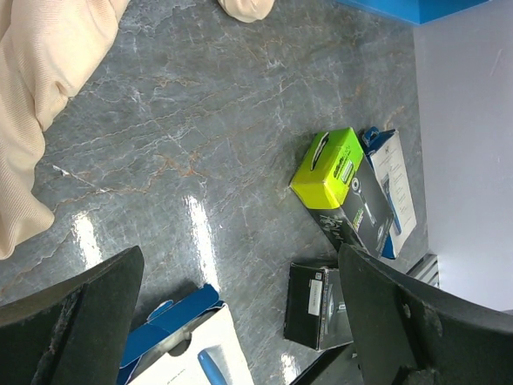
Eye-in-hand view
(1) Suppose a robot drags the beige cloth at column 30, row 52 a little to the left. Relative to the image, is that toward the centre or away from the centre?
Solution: away from the centre
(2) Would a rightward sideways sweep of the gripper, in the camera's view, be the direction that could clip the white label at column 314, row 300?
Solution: yes
